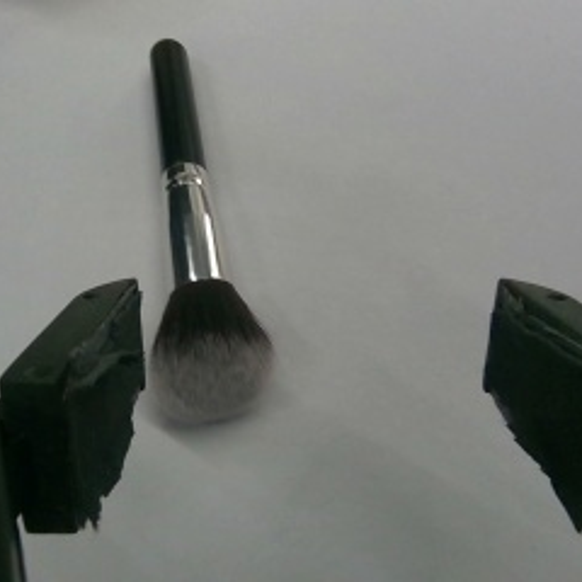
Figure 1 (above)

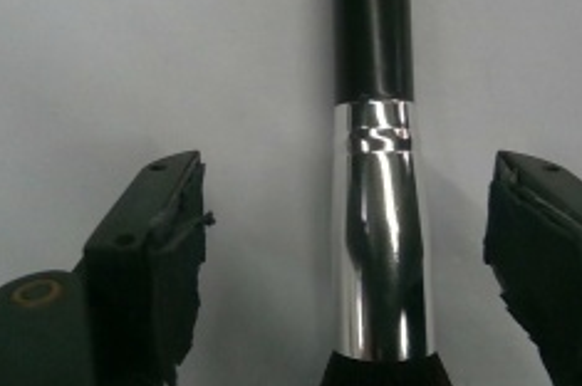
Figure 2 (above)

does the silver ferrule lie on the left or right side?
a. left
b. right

b

